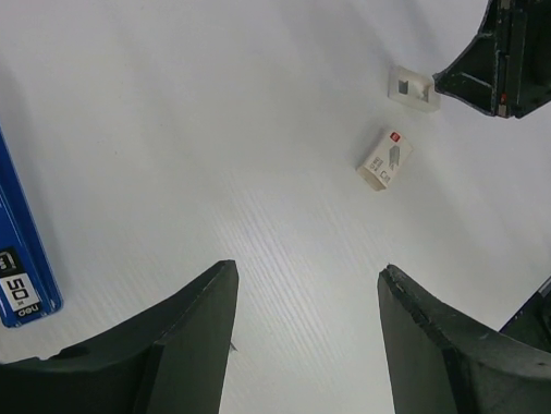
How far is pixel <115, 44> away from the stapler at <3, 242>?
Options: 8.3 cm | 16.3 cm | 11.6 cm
16.3 cm

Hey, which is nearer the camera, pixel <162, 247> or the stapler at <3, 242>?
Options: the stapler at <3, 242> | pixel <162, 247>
the stapler at <3, 242>

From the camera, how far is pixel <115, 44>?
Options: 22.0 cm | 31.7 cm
31.7 cm

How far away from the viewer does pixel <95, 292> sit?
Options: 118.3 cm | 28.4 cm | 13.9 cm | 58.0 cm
28.4 cm

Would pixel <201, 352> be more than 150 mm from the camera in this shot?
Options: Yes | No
No

